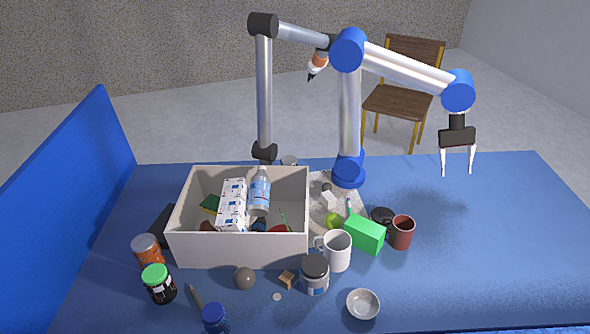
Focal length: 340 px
Which is more close to camera, the block at [365, 234] or the jar at [215, 321]? jar
Range to the can at [147, 250] in inches? Roughly is fine. 39
From where this photo was taken, how far away is the point at [485, 213] in inches? Roughly is fine. 47
what is distance between the block at [365, 234] and the jar at [215, 321]
Answer in inches. Roughly is fine. 19
Please compute the straight-line distance between the can at [147, 250] and the point at [485, 213]. Answer in inches. Roughly is fine. 45
How far is the point at [513, 267] from the point at [396, 301] in inches? Roughly is fine. 16
Is the point at [470, 138] more in the foreground than the point at [396, 301]? (Y/N) N
